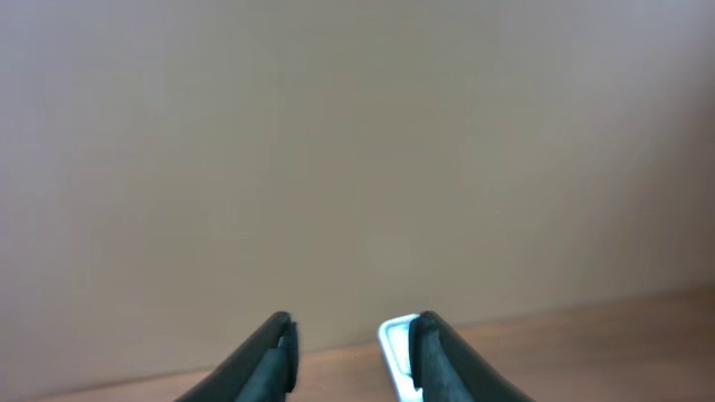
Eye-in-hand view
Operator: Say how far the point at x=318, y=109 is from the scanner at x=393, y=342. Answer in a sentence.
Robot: I get 35.5 centimeters.
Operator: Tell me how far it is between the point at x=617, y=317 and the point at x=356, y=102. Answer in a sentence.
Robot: My estimate is 61.3 centimeters.
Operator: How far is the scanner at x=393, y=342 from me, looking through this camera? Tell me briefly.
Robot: 54.6 centimeters, roughly.
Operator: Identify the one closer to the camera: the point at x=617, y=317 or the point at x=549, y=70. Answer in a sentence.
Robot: It's the point at x=549, y=70.
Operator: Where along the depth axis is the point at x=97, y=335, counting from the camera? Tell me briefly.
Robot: 55.8 centimeters or so.
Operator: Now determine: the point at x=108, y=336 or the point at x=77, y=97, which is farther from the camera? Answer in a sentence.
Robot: I'd go with the point at x=108, y=336.
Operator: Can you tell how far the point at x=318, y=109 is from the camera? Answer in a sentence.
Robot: It's roughly 46.3 centimeters from the lens.
